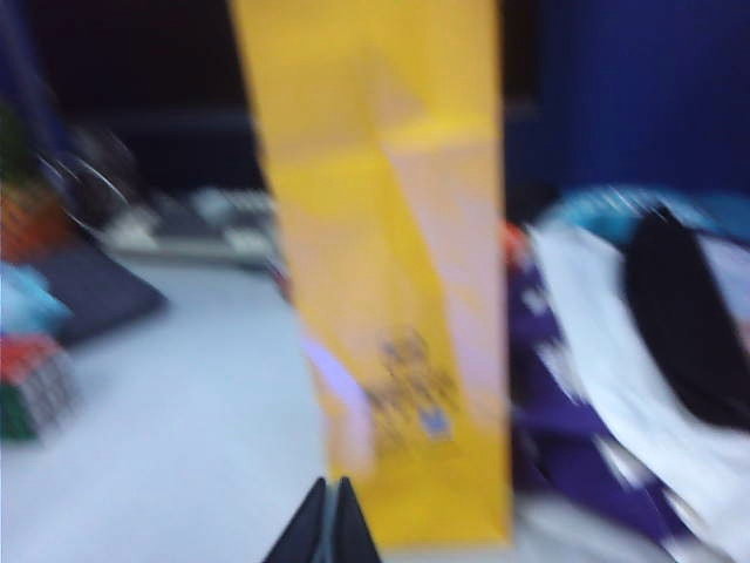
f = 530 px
In gripper-forward terms, how far away is the bag at x=376, y=96 from the tips?
15.1 cm
Before grasping the bag at x=376, y=96, what lateral and vertical alignment move is needed?
Right by 0.4 cm / up by 3.4 cm
